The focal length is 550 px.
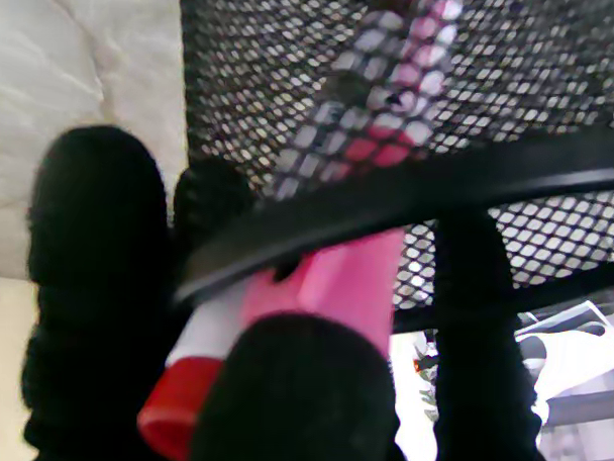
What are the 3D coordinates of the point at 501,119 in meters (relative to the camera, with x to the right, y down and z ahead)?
(0.028, -0.016, 0.075)

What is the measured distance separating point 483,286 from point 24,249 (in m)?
0.29

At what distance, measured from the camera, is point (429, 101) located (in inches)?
2.99

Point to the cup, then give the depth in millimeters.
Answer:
[427,55], 76 millimeters

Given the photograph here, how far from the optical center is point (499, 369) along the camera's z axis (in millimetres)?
122

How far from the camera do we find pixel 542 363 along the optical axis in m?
1.68

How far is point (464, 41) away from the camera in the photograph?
76 millimetres

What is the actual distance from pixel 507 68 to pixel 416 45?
13 millimetres

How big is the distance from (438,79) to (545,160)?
21 millimetres

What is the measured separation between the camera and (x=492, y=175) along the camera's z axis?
6.3 centimetres

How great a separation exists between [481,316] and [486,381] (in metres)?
0.01

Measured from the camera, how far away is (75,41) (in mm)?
171

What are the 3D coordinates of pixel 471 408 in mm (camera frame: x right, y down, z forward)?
(36, 39, 118)

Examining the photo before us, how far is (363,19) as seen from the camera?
80mm

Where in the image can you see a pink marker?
[346, 281]

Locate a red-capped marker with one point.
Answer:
(180, 408)

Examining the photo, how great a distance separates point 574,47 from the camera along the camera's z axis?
75 mm
